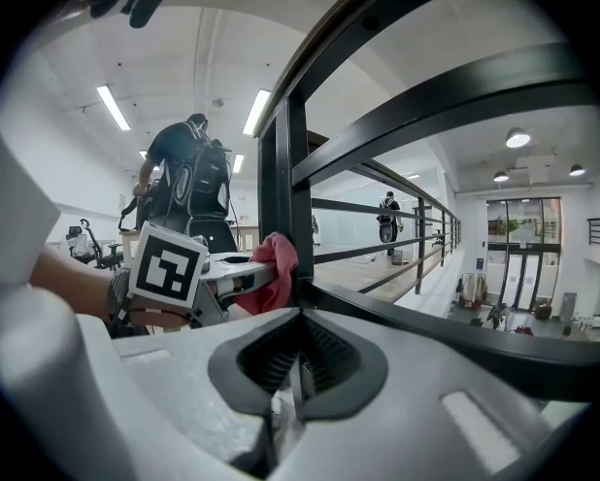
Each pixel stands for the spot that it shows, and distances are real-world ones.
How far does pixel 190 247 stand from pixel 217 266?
0.059m

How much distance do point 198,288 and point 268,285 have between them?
102mm

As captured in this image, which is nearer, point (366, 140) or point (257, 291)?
point (366, 140)

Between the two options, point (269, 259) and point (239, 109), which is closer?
point (269, 259)

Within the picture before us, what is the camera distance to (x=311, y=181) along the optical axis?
202 mm

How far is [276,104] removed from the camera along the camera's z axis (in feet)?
0.789

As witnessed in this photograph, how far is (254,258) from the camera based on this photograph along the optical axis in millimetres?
226

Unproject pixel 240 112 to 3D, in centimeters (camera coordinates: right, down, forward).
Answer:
(-133.8, -284.2, 251.1)

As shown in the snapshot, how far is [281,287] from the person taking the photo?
0.706ft

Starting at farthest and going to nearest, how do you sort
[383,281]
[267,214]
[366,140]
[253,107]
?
1. [253,107]
2. [383,281]
3. [267,214]
4. [366,140]

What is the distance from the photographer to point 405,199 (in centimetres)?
364.9

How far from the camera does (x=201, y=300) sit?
0.152 m

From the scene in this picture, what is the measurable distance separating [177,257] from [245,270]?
3.36 inches

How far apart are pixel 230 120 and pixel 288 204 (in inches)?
160.69

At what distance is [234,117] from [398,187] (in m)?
3.771

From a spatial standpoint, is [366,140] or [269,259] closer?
[366,140]

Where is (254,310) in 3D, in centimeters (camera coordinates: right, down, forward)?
(-7.3, 11.3, 22.0)

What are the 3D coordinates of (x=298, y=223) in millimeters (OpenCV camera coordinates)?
(-2, -26, 227)

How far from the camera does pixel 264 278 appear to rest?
21.3 centimetres

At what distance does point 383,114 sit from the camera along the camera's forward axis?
0.349ft

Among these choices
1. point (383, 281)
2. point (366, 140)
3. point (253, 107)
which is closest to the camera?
point (366, 140)

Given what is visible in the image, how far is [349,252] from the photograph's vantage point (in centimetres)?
51.7

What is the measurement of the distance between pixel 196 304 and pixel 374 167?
0.752 m
